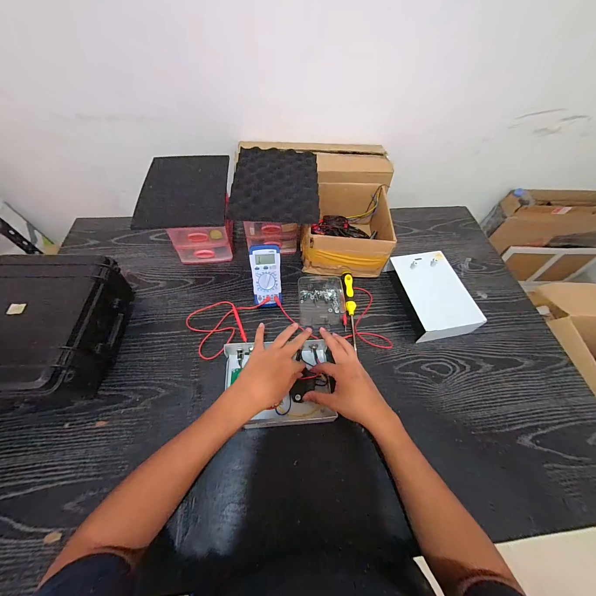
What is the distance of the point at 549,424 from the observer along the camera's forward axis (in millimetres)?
499

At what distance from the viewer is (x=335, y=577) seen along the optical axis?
350mm

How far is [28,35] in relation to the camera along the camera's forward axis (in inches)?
36.69

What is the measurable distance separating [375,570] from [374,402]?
8.50 inches

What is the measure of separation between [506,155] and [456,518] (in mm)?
2031

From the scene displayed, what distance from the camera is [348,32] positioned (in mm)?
1630

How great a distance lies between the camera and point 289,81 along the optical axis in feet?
3.941

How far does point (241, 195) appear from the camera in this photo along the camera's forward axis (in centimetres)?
54.7

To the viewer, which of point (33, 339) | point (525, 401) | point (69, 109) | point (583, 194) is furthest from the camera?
point (583, 194)

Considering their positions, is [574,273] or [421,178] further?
[421,178]

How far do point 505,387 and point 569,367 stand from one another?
168 mm

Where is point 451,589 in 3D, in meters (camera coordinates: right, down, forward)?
(0.189, 0.358, 0.308)

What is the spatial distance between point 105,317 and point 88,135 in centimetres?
117.1

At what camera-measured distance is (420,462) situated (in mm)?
388

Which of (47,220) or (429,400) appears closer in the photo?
(429,400)

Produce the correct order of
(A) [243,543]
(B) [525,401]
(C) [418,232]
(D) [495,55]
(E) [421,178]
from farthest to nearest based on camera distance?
(E) [421,178] > (D) [495,55] > (C) [418,232] > (B) [525,401] > (A) [243,543]

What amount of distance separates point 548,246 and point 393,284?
1449 millimetres

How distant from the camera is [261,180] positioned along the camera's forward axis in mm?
575

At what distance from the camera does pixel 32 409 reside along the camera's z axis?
0.459m

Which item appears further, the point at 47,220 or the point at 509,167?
the point at 509,167

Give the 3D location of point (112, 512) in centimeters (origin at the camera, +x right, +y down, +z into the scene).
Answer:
(-22.7, 26.3, 30.7)

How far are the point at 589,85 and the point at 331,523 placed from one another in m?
2.009

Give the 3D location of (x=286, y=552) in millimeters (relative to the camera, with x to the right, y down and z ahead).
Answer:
(-17, 378, 372)
